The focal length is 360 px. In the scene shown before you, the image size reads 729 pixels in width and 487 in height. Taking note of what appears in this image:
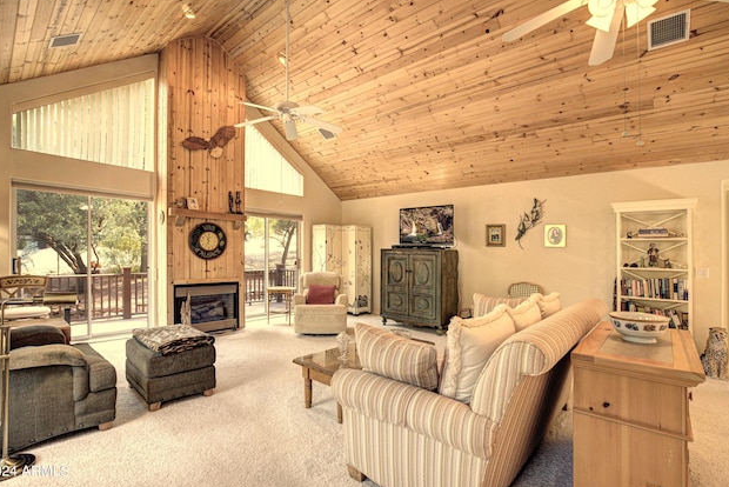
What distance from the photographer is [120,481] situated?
2.06 metres

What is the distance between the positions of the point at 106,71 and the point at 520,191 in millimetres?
6193

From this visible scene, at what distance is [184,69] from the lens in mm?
5329

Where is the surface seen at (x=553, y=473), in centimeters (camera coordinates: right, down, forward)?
(112, 137, 217)

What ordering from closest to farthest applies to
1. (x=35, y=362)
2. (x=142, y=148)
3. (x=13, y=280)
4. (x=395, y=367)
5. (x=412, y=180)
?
(x=395, y=367) < (x=35, y=362) < (x=13, y=280) < (x=142, y=148) < (x=412, y=180)

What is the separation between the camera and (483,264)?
6.03 m

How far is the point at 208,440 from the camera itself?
2513mm

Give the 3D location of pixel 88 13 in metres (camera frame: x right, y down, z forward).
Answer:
(-2.44, -2.04, 3.19)

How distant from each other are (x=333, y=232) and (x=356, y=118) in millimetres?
2501

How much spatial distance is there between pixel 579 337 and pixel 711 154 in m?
3.74

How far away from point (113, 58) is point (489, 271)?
20.6 feet

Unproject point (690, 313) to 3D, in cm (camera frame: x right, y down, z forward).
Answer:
(363, 78, 408)

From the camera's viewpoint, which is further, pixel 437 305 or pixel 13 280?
pixel 437 305

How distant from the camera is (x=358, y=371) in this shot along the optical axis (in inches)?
80.5

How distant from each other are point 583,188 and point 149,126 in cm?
639

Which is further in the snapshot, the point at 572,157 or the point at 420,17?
the point at 572,157

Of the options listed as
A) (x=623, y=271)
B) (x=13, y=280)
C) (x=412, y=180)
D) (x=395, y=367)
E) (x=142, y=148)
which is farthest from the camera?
(x=412, y=180)

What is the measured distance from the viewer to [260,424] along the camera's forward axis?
2.76 meters

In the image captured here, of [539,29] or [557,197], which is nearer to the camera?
[539,29]

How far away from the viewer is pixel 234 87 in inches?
233

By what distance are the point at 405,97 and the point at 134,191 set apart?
4.13 m

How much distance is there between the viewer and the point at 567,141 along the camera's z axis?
460 cm

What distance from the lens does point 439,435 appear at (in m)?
1.66
